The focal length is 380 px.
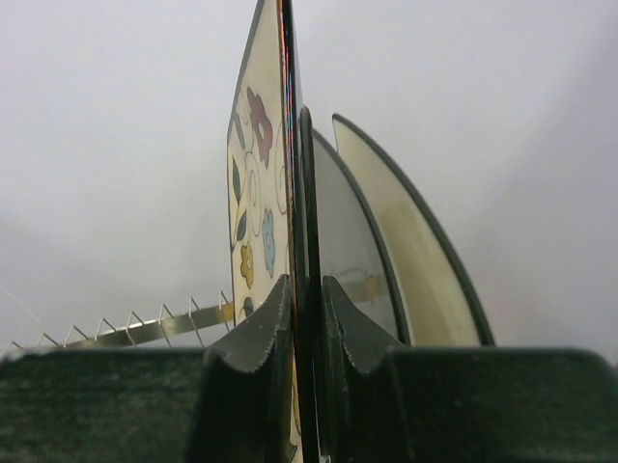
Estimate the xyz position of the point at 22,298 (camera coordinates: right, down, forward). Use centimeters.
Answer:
(-45.5, 9.9, 58.6)

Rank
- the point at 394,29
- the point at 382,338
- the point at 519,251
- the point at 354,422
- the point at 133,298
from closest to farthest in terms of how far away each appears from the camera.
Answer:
1. the point at 354,422
2. the point at 382,338
3. the point at 394,29
4. the point at 519,251
5. the point at 133,298

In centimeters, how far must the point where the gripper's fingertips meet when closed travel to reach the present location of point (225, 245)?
38.2

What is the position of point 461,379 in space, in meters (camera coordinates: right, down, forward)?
(0.013, 0.012, 0.032)

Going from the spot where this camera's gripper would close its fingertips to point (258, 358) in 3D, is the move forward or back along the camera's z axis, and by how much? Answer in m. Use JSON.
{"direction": "back", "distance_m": 0.077}

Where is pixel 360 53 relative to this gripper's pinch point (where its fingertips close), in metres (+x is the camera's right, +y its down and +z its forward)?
(0.049, -0.199, 0.222)

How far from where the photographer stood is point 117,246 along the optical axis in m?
0.517

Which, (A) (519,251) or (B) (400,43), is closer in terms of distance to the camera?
(B) (400,43)

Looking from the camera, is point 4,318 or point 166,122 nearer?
point 166,122

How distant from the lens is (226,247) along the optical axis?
20.30 inches

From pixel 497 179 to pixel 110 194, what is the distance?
47.2 cm

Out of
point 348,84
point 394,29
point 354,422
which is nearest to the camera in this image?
point 354,422

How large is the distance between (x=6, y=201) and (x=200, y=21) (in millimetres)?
348

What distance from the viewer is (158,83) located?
1.282ft

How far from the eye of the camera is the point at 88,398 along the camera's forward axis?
1.24 inches

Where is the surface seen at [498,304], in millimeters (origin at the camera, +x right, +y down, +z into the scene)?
(285, 105, 575)

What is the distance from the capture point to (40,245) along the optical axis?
1.700ft

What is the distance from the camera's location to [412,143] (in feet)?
1.388

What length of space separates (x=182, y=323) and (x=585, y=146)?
1.566ft

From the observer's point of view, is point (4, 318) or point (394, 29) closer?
point (394, 29)

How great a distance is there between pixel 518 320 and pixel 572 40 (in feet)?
1.343

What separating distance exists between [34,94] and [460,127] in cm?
45.9

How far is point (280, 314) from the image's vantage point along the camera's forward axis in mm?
101

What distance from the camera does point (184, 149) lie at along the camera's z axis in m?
0.431

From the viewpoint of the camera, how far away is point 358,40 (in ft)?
1.196

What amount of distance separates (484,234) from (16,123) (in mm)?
574

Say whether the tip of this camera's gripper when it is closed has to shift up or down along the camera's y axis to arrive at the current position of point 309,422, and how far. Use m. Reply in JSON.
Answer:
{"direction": "down", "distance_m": 0.029}
